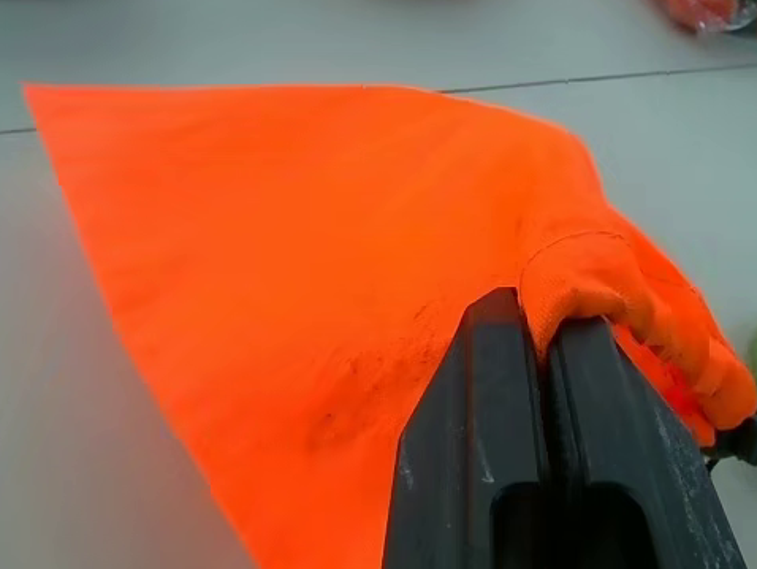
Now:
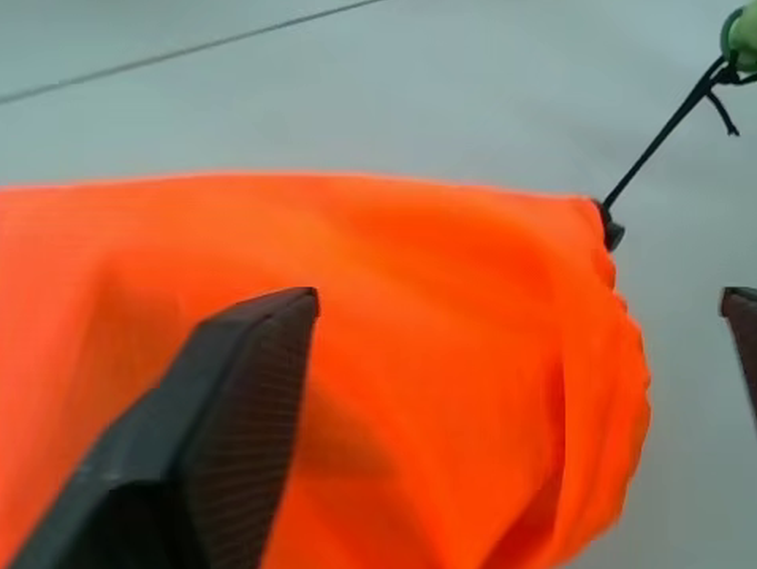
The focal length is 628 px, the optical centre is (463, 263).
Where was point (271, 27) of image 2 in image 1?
[556, 82]
